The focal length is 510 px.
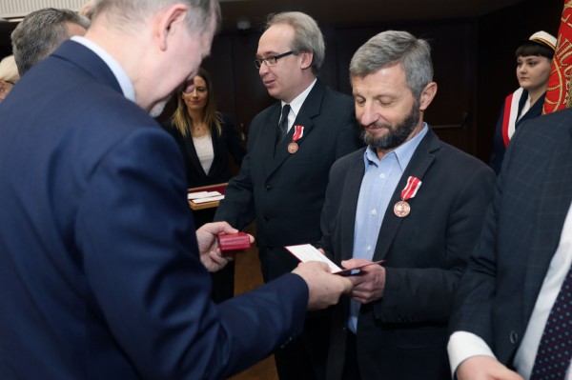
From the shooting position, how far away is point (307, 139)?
8.46ft

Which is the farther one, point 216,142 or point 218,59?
point 218,59

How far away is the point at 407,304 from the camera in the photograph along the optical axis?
165cm

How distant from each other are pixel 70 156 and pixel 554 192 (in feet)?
3.39

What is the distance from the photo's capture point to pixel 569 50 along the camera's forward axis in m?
2.10

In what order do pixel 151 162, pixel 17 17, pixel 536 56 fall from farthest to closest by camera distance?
pixel 17 17, pixel 536 56, pixel 151 162

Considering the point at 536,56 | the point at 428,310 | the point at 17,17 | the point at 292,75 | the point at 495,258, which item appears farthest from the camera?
the point at 17,17

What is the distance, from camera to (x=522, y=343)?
1.21 meters

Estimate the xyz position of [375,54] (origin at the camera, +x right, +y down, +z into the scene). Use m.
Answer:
(0.32, -0.48, 1.84)

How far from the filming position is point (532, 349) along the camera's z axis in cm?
118

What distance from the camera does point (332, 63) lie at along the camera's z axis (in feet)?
27.4

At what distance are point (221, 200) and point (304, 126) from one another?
0.77 metres

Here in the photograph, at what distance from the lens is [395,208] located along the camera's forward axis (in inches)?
68.2

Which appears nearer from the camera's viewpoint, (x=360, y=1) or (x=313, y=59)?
(x=313, y=59)

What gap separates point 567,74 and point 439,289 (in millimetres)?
1146

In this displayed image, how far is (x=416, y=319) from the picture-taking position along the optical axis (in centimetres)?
168

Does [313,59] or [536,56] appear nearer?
[313,59]

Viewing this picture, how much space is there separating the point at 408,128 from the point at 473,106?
23.4 feet

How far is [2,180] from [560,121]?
49.2 inches

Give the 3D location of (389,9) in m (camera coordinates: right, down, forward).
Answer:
(1.36, -2.38, 6.75)

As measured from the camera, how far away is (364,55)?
1.86 meters

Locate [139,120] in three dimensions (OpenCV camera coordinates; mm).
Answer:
(-248, -118, 871)

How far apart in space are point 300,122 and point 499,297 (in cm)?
155
